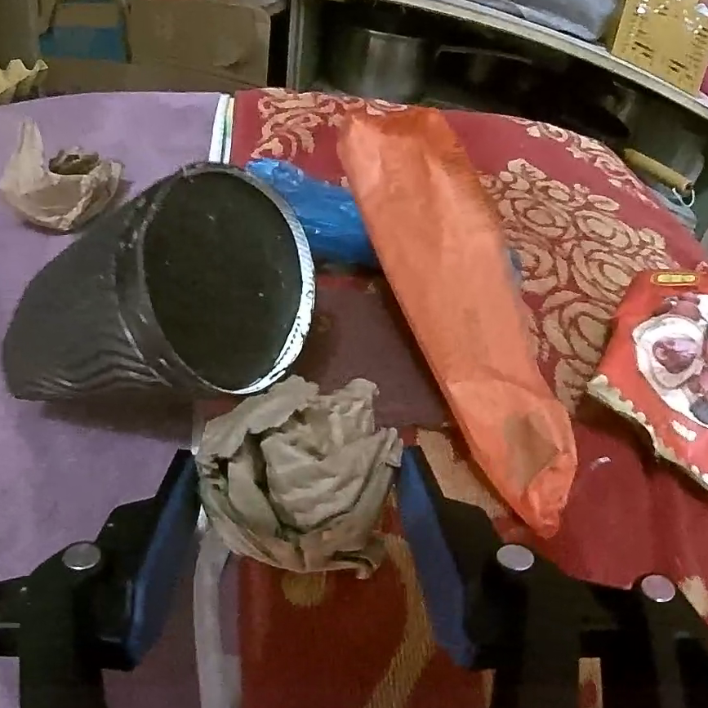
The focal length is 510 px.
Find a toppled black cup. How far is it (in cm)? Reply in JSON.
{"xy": [166, 292], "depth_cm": 10.8}
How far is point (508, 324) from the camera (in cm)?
16.8
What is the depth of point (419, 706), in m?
0.101
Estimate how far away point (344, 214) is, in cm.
19.8
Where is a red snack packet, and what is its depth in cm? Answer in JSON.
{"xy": [681, 366], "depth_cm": 15.6}
